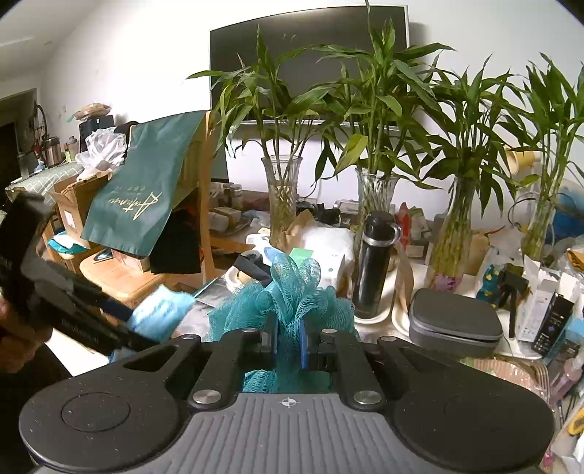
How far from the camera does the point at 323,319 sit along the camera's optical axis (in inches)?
4.79

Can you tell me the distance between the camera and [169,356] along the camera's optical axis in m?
0.074

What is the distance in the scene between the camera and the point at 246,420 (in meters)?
0.048

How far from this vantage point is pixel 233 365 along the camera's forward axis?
6.9 centimetres

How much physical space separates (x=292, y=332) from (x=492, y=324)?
507 mm

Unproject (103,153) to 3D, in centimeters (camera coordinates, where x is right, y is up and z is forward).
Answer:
(-78.4, 42.4, 90.9)

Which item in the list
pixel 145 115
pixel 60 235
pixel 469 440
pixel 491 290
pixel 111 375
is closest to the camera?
pixel 469 440

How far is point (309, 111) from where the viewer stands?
52.3 cm

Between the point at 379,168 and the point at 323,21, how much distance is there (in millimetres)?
787

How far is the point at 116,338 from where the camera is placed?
0.580ft

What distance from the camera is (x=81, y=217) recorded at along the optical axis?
2.781ft

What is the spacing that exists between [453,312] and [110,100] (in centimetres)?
236.3

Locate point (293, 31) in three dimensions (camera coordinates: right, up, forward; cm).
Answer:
(1.8, 92.6, 86.7)

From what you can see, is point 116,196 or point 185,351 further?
point 116,196

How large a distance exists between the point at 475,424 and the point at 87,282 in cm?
34.0

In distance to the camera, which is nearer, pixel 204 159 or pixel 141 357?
pixel 141 357

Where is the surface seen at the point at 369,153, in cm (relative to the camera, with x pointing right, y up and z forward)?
(17.0, 21.1, 53.7)

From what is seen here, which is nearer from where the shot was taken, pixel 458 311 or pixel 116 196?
pixel 458 311

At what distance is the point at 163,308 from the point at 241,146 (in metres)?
1.187

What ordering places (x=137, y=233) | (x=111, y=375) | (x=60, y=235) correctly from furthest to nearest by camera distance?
(x=60, y=235) → (x=137, y=233) → (x=111, y=375)

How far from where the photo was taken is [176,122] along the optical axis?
2.870ft

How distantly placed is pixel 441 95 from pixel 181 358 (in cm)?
62.8

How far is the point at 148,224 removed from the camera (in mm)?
755
